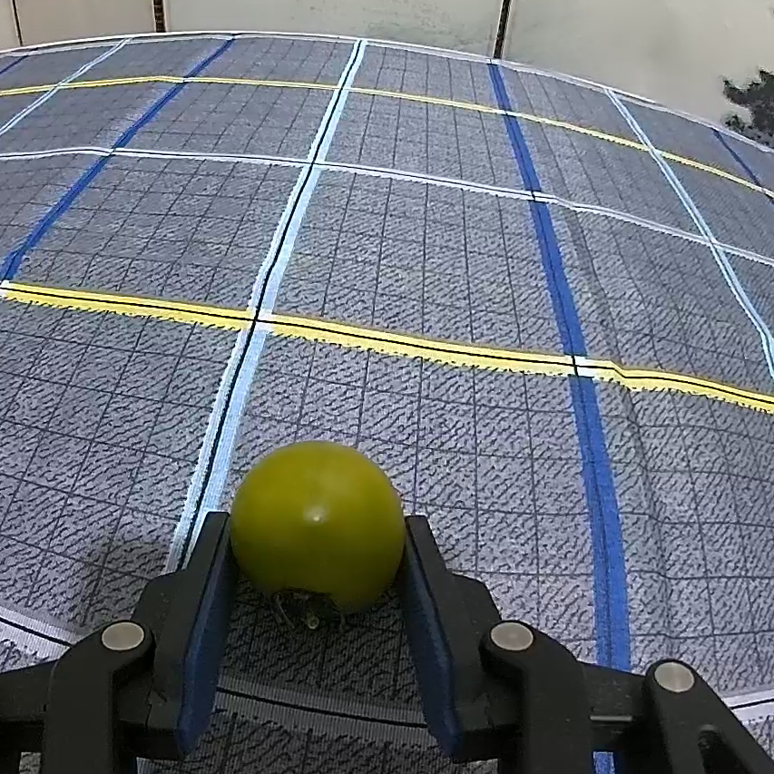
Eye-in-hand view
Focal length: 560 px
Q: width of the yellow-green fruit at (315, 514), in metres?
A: About 0.034 meters, judging by the image.
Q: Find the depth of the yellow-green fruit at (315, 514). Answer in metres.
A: I'd say 0.098 meters.
